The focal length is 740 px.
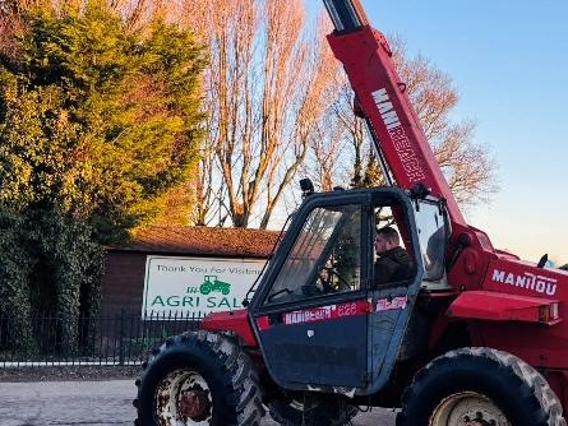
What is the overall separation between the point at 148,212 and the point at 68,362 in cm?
426

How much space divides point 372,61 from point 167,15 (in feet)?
52.1

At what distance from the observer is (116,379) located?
12923 mm

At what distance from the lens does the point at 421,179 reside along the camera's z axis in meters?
6.30

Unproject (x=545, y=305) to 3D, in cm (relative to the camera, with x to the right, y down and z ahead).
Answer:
(177, 63, 491)

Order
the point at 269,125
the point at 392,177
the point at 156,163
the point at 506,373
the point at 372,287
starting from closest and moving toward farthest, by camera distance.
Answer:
the point at 506,373 < the point at 372,287 < the point at 392,177 < the point at 156,163 < the point at 269,125

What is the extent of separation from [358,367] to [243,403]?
93cm

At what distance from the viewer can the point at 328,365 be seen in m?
5.58

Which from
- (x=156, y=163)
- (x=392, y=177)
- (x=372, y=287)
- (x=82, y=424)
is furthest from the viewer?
(x=156, y=163)

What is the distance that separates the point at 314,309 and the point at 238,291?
1261cm

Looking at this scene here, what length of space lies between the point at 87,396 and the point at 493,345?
7.05m

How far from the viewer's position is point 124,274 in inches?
688

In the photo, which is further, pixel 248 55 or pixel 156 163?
pixel 248 55

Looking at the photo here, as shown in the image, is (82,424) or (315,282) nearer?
(315,282)

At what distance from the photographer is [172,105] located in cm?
1908

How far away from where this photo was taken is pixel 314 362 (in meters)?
5.66

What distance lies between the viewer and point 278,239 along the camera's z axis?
6141mm

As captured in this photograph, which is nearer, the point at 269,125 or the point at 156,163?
the point at 156,163

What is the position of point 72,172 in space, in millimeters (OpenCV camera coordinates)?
(-4345, -851, 15902)

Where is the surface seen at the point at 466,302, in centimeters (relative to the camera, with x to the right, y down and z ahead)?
(128, 63, 515)

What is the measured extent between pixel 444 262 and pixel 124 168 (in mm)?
12071

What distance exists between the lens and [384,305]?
5371 mm

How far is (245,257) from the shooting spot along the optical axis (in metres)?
18.2
